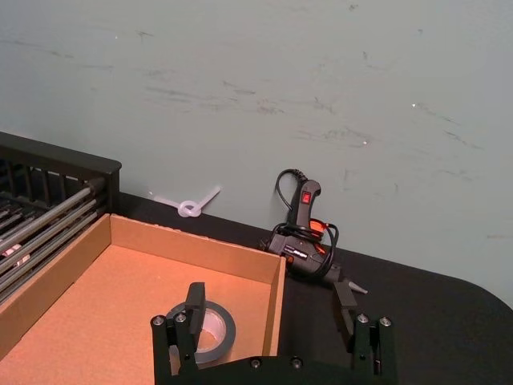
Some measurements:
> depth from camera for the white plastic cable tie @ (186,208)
approximately 431 mm
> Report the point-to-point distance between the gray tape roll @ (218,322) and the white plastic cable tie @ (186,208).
approximately 191 mm
